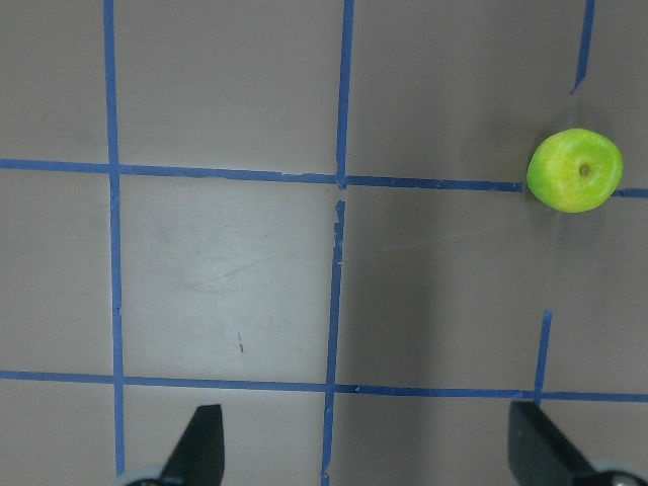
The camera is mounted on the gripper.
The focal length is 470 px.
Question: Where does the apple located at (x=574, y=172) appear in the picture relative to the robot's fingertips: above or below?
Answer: above

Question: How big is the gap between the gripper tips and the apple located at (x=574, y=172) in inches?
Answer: around 14.7 inches

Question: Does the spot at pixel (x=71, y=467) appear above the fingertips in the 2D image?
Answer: no

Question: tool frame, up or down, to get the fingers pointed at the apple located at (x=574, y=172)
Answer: up

